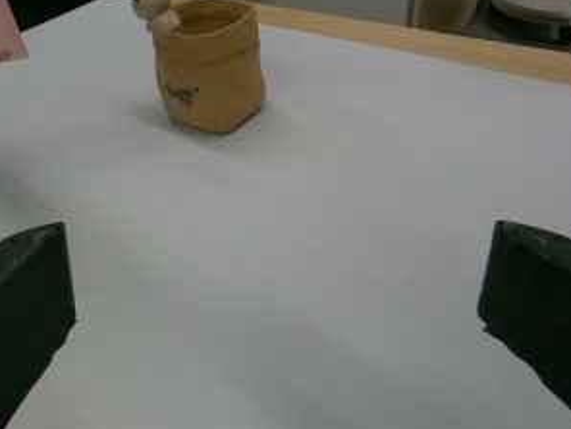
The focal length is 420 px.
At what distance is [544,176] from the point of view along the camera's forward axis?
257 mm

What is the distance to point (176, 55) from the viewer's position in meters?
0.271

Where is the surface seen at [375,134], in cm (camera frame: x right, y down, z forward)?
(6.1, -5.6, 30.0)

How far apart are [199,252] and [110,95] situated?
0.226 meters

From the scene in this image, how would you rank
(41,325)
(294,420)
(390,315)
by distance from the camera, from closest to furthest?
1. (41,325)
2. (294,420)
3. (390,315)

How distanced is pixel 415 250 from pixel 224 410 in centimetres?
12.3

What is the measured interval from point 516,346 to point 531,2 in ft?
6.307

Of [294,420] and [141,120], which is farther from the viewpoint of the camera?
[141,120]

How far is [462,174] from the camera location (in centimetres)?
26.3

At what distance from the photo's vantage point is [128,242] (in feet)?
0.788

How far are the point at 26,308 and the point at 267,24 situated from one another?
507 millimetres

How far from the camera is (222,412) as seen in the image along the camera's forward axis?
16.9 cm

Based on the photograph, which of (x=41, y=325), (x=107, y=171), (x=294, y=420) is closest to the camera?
(x=41, y=325)

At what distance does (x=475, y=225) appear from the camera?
0.769 feet

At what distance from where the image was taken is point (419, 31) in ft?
1.508

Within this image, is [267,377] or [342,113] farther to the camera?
[342,113]

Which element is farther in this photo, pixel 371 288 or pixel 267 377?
pixel 371 288

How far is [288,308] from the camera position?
0.203 m

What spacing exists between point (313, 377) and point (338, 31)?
0.404 m

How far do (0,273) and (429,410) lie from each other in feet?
0.521

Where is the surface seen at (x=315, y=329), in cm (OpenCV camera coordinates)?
(1.3, 5.2, 19.4)

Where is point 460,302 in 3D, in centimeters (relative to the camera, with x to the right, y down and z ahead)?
(7.8, 4.0, 20.1)

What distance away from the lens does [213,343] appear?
0.629ft
